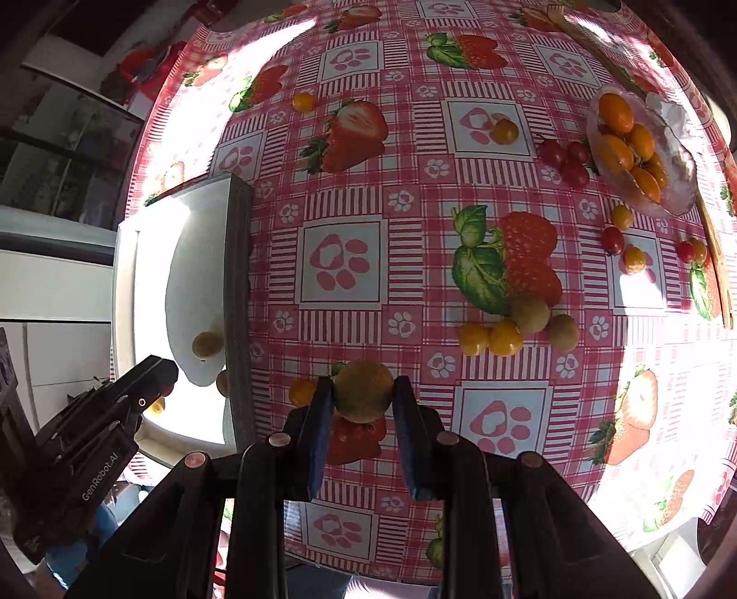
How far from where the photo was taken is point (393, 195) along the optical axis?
0.202 meters

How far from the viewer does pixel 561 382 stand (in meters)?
0.164

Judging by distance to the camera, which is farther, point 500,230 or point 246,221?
point 246,221

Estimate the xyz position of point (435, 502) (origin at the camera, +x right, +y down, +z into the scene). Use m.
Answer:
(0.059, 0.150, 0.185)

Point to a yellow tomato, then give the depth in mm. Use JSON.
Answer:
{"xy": [302, 392], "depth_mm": 202}

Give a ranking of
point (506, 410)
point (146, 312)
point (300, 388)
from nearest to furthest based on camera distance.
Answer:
point (506, 410)
point (300, 388)
point (146, 312)

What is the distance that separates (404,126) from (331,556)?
1.327 ft

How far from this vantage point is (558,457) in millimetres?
160

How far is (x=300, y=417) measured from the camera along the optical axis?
91mm

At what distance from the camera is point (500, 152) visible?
17.9cm

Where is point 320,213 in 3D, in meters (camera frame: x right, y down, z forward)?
(-0.033, -0.082, 0.217)

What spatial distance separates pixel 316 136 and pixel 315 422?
0.801 feet

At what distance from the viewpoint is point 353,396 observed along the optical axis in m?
0.111

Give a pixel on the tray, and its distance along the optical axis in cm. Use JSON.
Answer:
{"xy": [237, 257], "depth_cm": 21.7}

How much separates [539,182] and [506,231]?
5.5 cm

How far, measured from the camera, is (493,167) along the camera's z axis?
18.1 centimetres

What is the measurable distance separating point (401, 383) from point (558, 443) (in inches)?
6.26

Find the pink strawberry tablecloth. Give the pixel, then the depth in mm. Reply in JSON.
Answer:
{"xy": [341, 262], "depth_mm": 211}

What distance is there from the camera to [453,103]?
7.44 inches

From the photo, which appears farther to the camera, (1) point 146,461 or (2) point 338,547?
(1) point 146,461

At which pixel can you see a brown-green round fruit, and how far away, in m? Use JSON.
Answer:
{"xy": [362, 391], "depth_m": 0.111}
